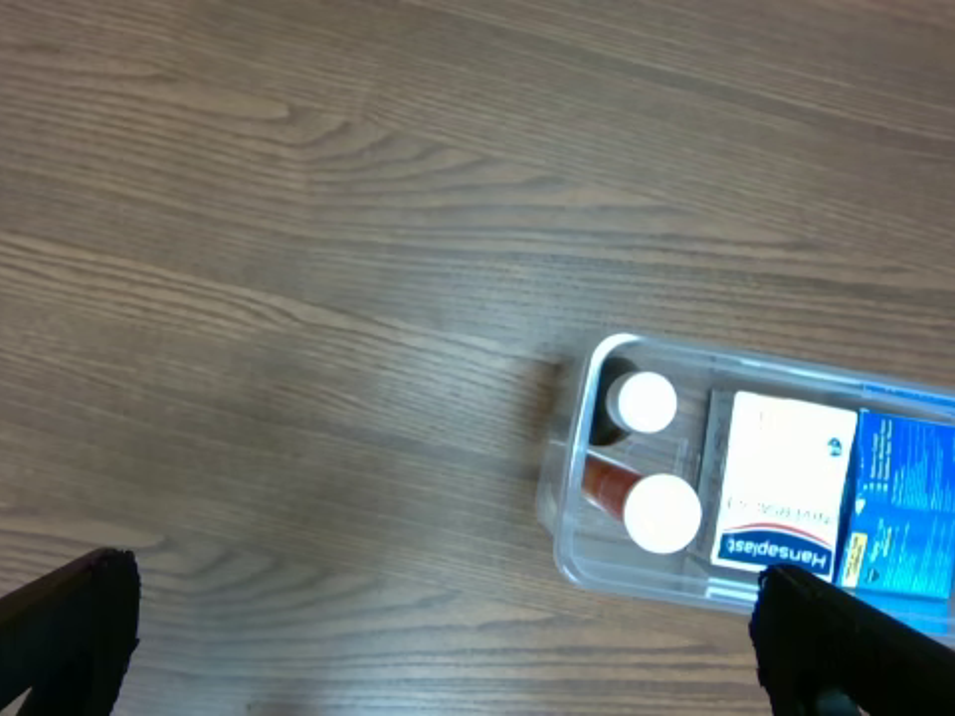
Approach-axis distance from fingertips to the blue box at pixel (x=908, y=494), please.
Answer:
Around 25.4 cm to go.
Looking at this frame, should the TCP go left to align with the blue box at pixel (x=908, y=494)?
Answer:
No
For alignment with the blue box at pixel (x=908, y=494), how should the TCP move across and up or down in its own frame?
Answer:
Move 29.1 cm right and 18.1 cm down.
